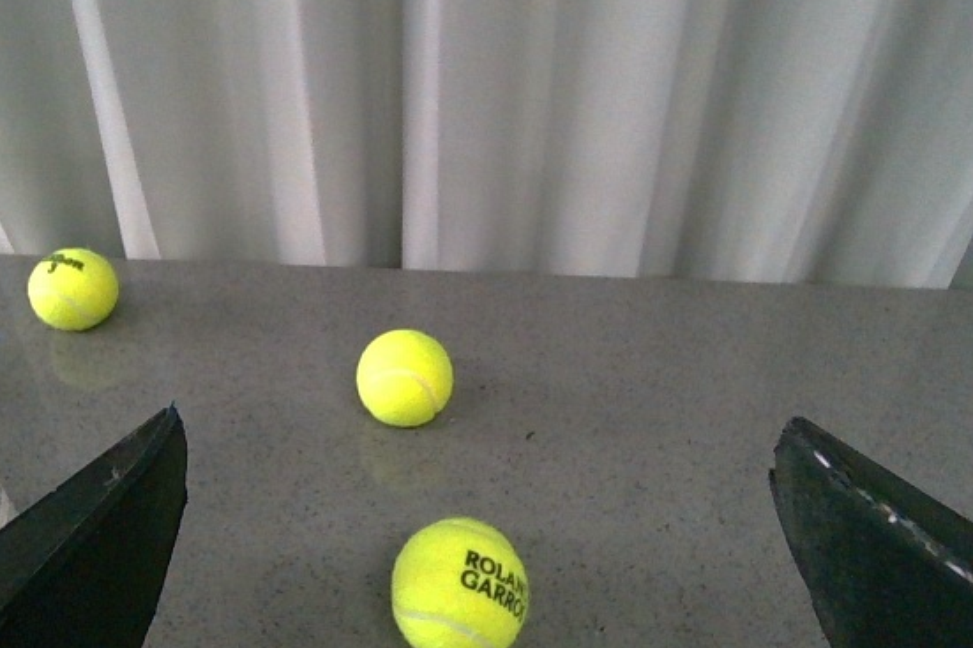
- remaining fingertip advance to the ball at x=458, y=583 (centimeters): 14
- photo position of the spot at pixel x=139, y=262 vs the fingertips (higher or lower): higher
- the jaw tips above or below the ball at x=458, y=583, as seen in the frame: above
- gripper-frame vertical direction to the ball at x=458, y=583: down
